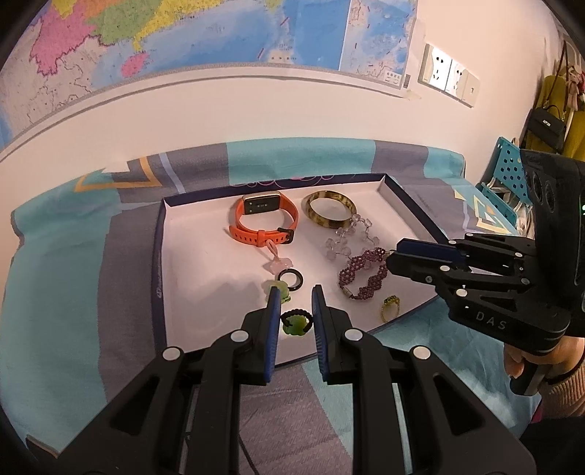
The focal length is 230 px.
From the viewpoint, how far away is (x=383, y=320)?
0.178 meters

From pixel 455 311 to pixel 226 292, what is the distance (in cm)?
17.0

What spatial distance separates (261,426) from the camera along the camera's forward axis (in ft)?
0.365

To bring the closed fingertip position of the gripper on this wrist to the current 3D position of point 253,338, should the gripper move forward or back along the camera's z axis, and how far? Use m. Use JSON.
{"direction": "back", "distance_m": 0.050}

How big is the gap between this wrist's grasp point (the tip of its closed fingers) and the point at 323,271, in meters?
0.082

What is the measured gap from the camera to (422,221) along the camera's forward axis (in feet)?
0.833

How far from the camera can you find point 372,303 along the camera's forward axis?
190 mm

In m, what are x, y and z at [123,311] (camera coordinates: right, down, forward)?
(-0.150, 0.066, 0.147)

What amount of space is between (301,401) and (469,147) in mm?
746

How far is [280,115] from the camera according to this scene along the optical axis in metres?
0.286

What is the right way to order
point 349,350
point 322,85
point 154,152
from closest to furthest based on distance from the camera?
point 349,350 < point 154,152 < point 322,85

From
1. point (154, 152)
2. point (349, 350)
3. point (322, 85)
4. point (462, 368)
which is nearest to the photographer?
point (349, 350)

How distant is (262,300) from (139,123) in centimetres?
26.6

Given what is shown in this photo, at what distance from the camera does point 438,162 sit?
448 mm

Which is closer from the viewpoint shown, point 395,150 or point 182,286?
point 182,286

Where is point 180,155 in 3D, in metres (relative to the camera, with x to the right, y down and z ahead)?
(-0.150, -0.106, 0.257)

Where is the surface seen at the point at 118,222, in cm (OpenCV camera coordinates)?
(-21.5, -1.6, 21.2)

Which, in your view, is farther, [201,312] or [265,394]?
[201,312]

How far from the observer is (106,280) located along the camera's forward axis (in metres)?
0.161

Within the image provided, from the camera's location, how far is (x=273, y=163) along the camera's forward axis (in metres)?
0.312

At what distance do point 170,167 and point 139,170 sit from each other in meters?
0.046

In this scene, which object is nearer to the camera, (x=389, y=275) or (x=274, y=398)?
(x=274, y=398)

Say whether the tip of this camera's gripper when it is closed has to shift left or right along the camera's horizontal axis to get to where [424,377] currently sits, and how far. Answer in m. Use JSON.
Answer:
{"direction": "right", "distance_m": 0.042}

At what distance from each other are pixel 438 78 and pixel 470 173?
0.454m

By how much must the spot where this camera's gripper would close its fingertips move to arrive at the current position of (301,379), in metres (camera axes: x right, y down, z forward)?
(0.006, 0.070, 0.009)

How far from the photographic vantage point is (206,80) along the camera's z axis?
21.4 centimetres

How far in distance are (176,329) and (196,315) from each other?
0.068 feet
